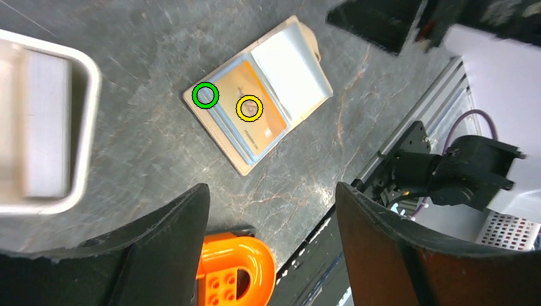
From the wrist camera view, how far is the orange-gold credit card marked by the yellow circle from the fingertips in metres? approximately 0.147 meters
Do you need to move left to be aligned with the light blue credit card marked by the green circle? yes
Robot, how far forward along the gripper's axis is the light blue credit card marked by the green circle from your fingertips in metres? approximately 0.121 meters
